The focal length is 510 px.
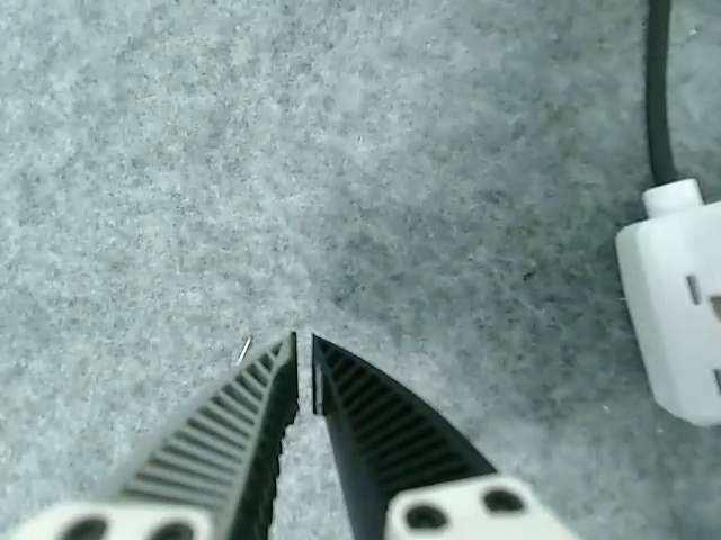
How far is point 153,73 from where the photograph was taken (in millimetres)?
148

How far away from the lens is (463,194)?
0.13 metres

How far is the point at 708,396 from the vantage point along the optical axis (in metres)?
0.11

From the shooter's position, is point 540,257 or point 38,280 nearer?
point 540,257

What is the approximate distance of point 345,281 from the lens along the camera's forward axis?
5.37 inches

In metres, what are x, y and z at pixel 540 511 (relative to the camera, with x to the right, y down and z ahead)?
(0.027, 0.034, 0.072)

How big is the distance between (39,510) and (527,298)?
0.533ft

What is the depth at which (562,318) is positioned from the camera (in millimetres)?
130

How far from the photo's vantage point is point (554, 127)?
129 millimetres

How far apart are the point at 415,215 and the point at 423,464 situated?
0.07m

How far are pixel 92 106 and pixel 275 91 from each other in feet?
0.19

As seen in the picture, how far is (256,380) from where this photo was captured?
0.10m

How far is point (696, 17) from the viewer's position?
11.9 cm

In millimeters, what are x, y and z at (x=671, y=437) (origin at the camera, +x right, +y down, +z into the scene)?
(80, 42, 127)

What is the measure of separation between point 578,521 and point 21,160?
0.19 meters

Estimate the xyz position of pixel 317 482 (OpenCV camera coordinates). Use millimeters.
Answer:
(-9, 59, 140)

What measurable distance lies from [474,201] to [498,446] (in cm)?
6.3

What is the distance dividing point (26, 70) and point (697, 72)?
186 millimetres

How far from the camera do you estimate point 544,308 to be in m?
0.13

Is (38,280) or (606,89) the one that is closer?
(606,89)
